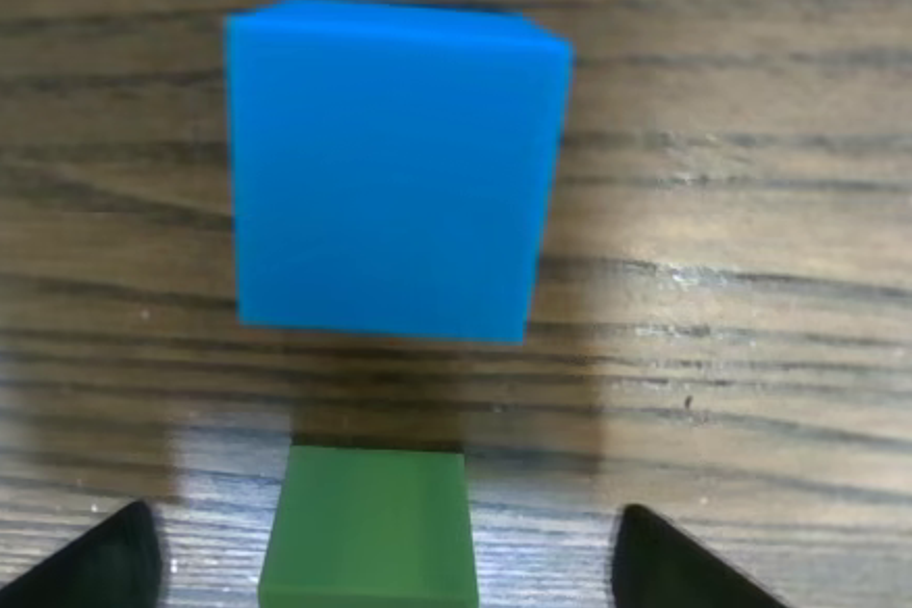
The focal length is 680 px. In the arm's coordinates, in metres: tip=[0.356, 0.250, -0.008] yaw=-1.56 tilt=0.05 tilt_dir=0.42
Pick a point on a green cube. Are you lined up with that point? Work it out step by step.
Green cube: pixel (371, 569)
Where the gripper would land: (388, 537)
Offset right in the image: about -0.001 m
Offset up in the image: about 0.009 m (measured in the arm's xy plane; from this camera angle, the point appears below the landing spot)
Image right, in the arm's axes = (cos(yaw), sin(yaw)) = (cos(-1.56), sin(-1.56)) = (0.011, -1.000)
Image up, in the arm's axes = (-sin(yaw), cos(yaw)) = (1.000, 0.011)
Move = offset right * image right + offset up * image up = -0.001 * (0.011, -1.000) + 0.009 * (1.000, 0.011) = (0.009, 0.001) m
New position = tip + move = (0.356, 0.250) + (0.009, 0.001) = (0.365, 0.251) m
Length of the move = sqrt(0.009^2 + 0.001^2) = 0.009 m
Lined up (within 0.02 m)? 0.009 < 0.02, so yes
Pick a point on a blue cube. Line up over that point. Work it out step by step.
Blue cube: pixel (400, 165)
Where the gripper would land: (388, 537)
Offset right in the image: about 0.001 m
Offset up in the image: about 0.059 m
Image right, in the arm's axes = (cos(yaw), sin(yaw)) = (cos(-1.56), sin(-1.56)) = (0.011, -1.000)
Image up, in the arm's axes = (-sin(yaw), cos(yaw)) = (1.000, 0.011)
Move = offset right * image right + offset up * image up = 0.001 * (0.011, -1.000) + 0.059 * (1.000, 0.011) = (0.059, 0.000) m
New position = tip + move = (0.356, 0.250) + (0.059, 0.000) = (0.415, 0.250) m
Length of the move = sqrt(0.059^2 + 0.000^2) = 0.059 m
Lined up to begin with (within 0.02 m)? 0.059 >= 0.02, so no
